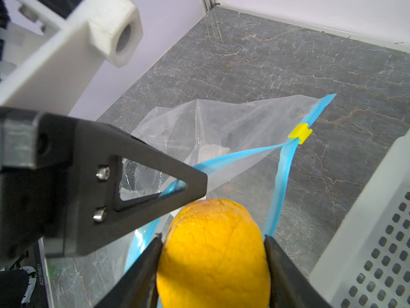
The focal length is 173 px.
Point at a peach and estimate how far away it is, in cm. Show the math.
Location: (214, 269)
Opposite edges: (161, 253), (265, 253)
Apparent span = 265 - 161 = 104 px
True span ≈ 4.8 cm
Distance = focal length · true span / apparent span = 173 · 4.8 / 104 = 8.0 cm
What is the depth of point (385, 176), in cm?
14.5
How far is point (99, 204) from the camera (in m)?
0.092
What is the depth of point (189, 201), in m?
0.118
